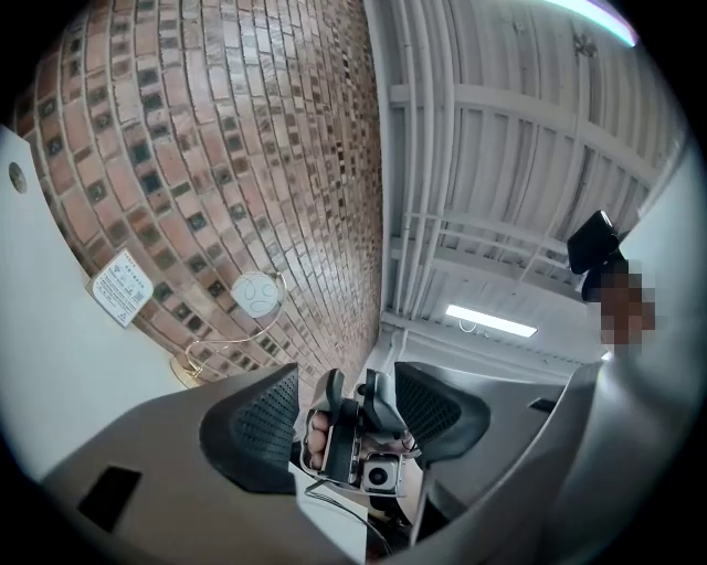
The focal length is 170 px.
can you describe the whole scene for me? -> the view is tilted on its side, with a red and dark brick wall filling the left and a white ceiling with beams, pipes and bright lights on the right. a white surface at the left edge has a printed card and a round pale disc on a thin curved wire near it. grey and black gripper parts fill the bottom, with some fingers and a small camera-like module between them, and a pixelated patch sits at the right.
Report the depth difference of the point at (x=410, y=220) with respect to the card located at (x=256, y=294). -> 1.167 m.
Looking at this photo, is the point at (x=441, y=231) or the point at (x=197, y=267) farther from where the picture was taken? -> The point at (x=441, y=231).
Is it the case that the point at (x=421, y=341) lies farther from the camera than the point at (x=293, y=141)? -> Yes.
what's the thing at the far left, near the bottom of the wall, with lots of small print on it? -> a white card or sign
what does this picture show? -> a sideways fisheye view of a room with a brick wall and a white beamed ceiling, with a dark two-jawed gripper in the foreground.
